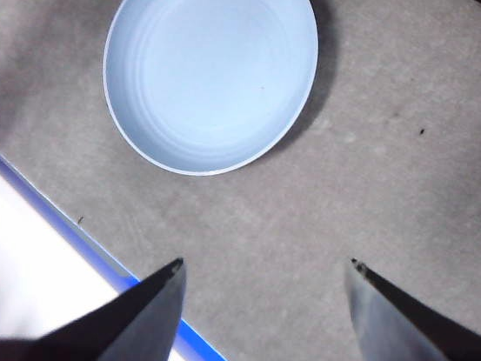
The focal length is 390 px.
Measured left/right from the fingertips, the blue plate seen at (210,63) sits 56 mm to the left.
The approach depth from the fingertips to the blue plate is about 262 mm.
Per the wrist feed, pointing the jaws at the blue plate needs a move up.
